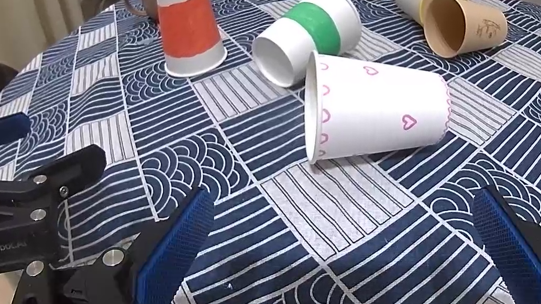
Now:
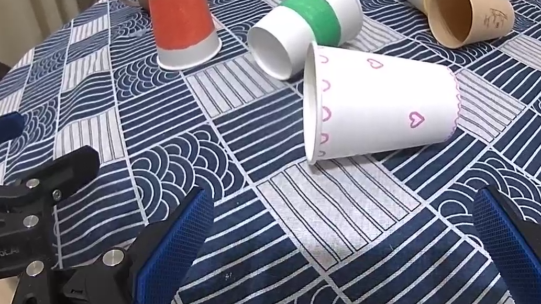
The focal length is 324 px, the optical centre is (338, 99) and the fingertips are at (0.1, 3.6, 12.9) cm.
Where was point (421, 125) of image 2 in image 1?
[413, 127]
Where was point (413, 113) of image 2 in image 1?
[406, 116]
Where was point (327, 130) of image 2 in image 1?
[326, 131]
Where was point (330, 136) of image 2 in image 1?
[329, 137]
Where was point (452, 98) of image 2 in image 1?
[442, 103]
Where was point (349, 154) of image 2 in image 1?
[347, 154]
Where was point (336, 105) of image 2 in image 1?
[335, 109]
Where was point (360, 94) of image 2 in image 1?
[357, 100]
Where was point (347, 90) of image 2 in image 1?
[345, 95]
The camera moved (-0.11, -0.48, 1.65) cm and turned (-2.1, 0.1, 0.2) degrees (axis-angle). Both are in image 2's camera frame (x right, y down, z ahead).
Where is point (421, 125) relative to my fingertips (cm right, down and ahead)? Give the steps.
In image 1: (413, 127)
Lens distortion: small
Corrected for the turn = (413, 127) rotated by (2.1, -0.1, -0.2) degrees = (412, 115)
Parallax in y = 115 - 125 = -10 px
Pixels from centre = 115 - 99 = 16 px
Depth = (focal length * move down - pixels from centre * move ahead) / parallax = (324 * (-0.48) - 16 * 1.65) / (-10) = (-155.52 - 26.4) / (-10) = -181.92 / (-10) = 18.2 cm
Right of the camera = (x - centre x) * depth / focal length = (421 - 338) * 18.2 / 324 = 4.7 cm
Down from the camera = (y - centre y) * depth / focal length = (125 - 99) * 18.2 / 324 = 1.5 cm
From the fingertips = (right, down, depth) - fingertips = (4.7, 1.5, 18.2) - (0.1, 3.6, 12.9) = (4.6, -2.1, 5.3) cm
Is that point where the fingertips would close? no
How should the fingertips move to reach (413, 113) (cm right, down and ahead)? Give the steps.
In image 1: (406, 116)
Lens distortion: small
Corrected for the turn = (406, 116) rotated by (2.1, -0.1, -0.2) degrees = (405, 104)
Parallax in y = 104 - 113 = -9 px, too small to triangulate
Depth ~ 18.0 cm
Right of the camera = (x - centre x) * depth / focal length = (413 - 338) * 18.0 / 324 = 4.2 cm
Down from the camera = (y - centre y) * depth / focal length = (113 - 99) * 18.0 / 324 = 0.8 cm
From the fingertips = (right, down, depth) - fingertips = (4.2, 0.8, 18.0) - (0.1, 3.6, 12.9) = (4.1, -2.8, 5.1) cm
Is that point where the fingertips would close? no
